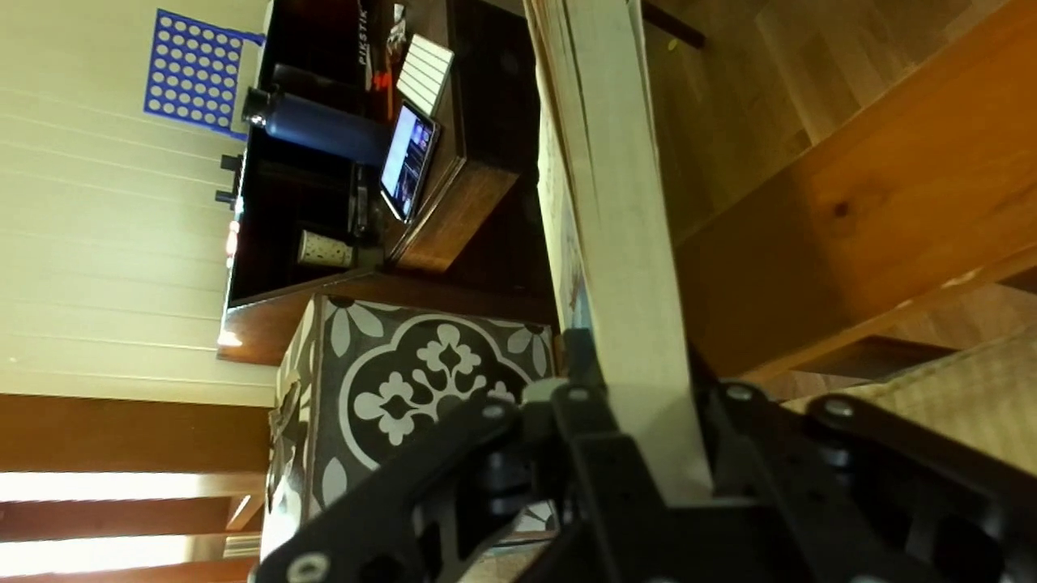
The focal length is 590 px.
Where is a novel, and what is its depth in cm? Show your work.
Location: (628, 244)
Edge pixels: (581, 257), (670, 239)
Span in pixels = √((670 − 581)² + (257 − 239)²) = 91 px
Actual span ≈ 2.1 cm
Distance = focal length × actual span / span in pixels = 590 × 2.1 / 91 = 13.6 cm
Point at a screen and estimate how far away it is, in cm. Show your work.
Location: (409, 163)
Edge pixels: (392, 212), (422, 112)
Span in pixels = √((422 − 392)² + (212 − 112)²) = 104 px
Actual span ≈ 19.4 cm
Distance = focal length × actual span / span in pixels = 590 × 19.4 / 104 = 110.1 cm
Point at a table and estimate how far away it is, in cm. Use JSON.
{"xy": [466, 214], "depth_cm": 106.3}
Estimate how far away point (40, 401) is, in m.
0.294
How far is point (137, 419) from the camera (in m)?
0.311
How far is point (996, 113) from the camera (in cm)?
15.8
